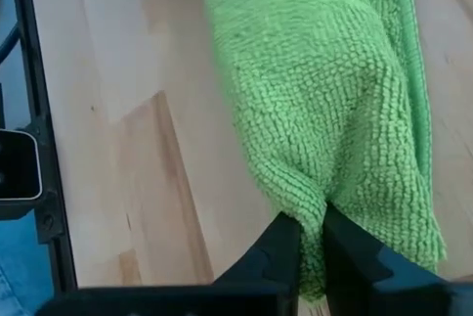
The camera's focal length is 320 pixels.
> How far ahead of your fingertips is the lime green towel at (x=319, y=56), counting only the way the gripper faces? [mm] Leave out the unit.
8
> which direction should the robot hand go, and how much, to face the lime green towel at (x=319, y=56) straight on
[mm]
right: 2 / up: 53
